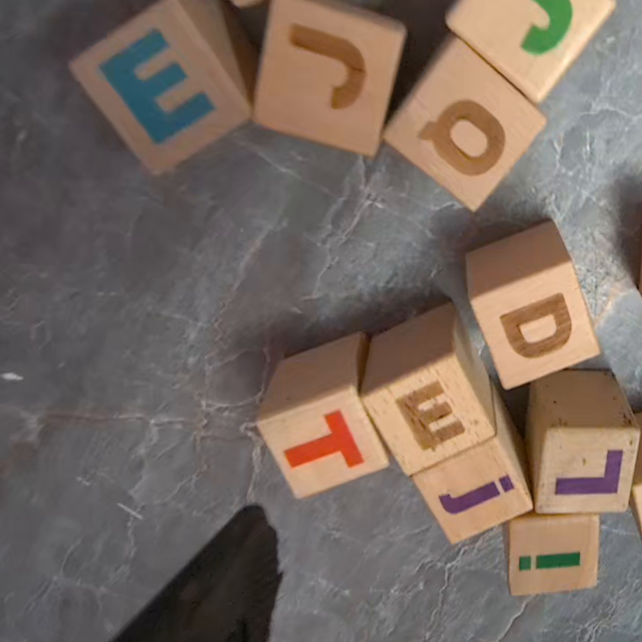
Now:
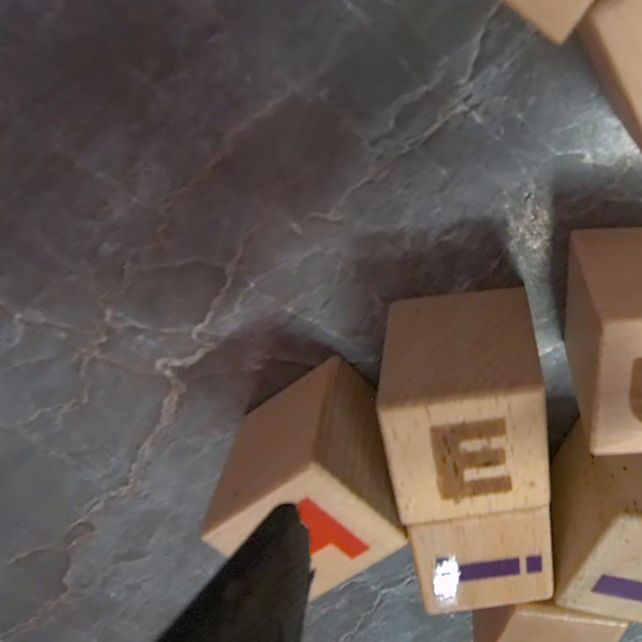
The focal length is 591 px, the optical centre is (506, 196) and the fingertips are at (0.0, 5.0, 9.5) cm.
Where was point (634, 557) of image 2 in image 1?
[572, 458]
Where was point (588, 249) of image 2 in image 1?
[472, 261]
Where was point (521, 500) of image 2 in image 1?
[475, 436]
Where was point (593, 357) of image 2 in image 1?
[480, 325]
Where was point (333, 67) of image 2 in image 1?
[286, 206]
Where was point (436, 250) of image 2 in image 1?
[387, 296]
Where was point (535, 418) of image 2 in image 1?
[457, 374]
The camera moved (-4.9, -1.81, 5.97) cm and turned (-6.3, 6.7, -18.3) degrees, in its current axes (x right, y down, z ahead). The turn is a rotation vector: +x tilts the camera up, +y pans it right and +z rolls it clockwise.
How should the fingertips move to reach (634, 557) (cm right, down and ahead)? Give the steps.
In image 1: (572, 458)
Lens distortion: small
Without the rotation = (572, 458) rotated by (6.3, -6.7, 18.3) degrees = (430, 381)
Disparity in x = 430 - 634 = -204 px
Pixels from centre = 430 - 506 = -76 px
Depth = (focal length * move right - pixels from centre * move ahead) / disparity = (591 * (-4.9) - (-76) * 5.97) / (-204) = (-2895.9 - (-453.72)) / (-204) = -2442.18 / (-204) = 12.0 cm
Right of the camera ≈ 2.6 cm
Down from the camera ≈ 6.9 cm
Offset = (right, down, depth) - fingertips = (2.6, 6.9, 12.0) - (0.0, 5.0, 9.5) = (2.6, 1.9, 2.5) cm
Between the fingers? no
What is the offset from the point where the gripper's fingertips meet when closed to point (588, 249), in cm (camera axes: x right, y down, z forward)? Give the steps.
In image 1: (472, 261)
Lens distortion: small
Without the rotation = (472, 261) rotated by (6.3, -6.7, 18.3) degrees = (395, 172)
Disparity in x = 395 - 588 = -193 px
Pixels from centre = 395 - 506 = -111 px
Depth = (focal length * move right - pixels from centre * move ahead) / disparity = (591 * (-4.9) - (-111) * 5.97) / (-193) = (-2895.9 - (-662.67)) / (-193) = -2233.23 / (-193) = 11.6 cm
Right of the camera = (x - centre x) * depth / focal length = (588 - 506) * 11.6 / 591 = 1.6 cm
Down from the camera = (y - centre y) * depth / focal length = (249 - 196) * 11.6 / 591 = 1.0 cm
Offset = (right, down, depth) - fingertips = (1.6, 1.0, 11.6) - (0.0, 5.0, 9.5) = (1.6, -4.0, 2.1) cm
Between the fingers? no
